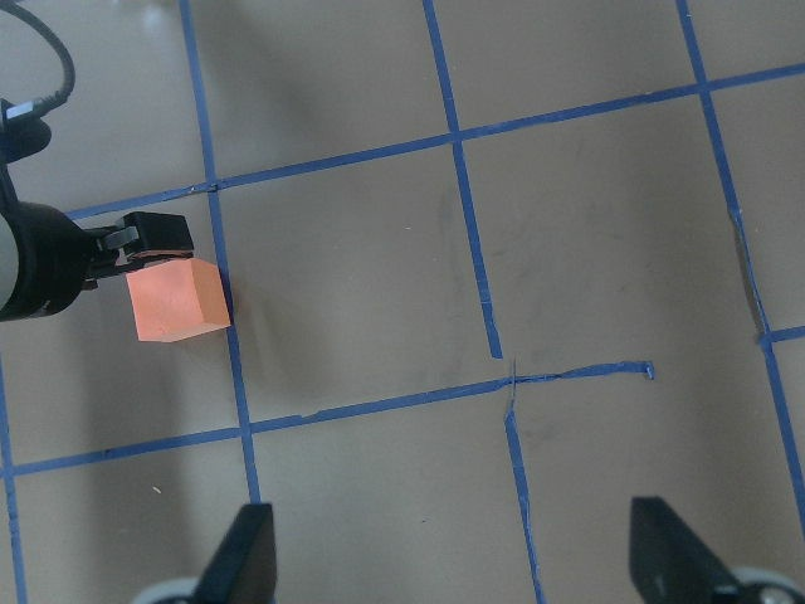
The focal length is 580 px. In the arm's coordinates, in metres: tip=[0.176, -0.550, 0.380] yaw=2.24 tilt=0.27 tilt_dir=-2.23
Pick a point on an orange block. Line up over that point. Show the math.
Orange block: at (177, 295)
Going straight down, the gripper lands at: (451, 431)
Offset right in the picture ≈ -0.227 m
Offset up in the picture ≈ 0.119 m
Picture right, in the arm's axes = (cos(yaw), sin(yaw)) = (cos(2.24), sin(2.24)) = (-0.620, 0.784)
Picture up, in the arm's axes = (-sin(yaw), cos(yaw)) = (-0.784, -0.620)
Move = offset right × picture right + offset up × picture up = -0.227 × (-0.620, 0.784) + 0.119 × (-0.784, -0.620) = (0.047, -0.252) m
New position = tip + move = (0.176, -0.550) + (0.047, -0.252) = (0.223, -0.802) m
Distance to move = √(0.047² + (-0.252)²) = 0.256 m
Lined up to begin with (within 0.02 m)? 0.256 ≥ 0.02, so no
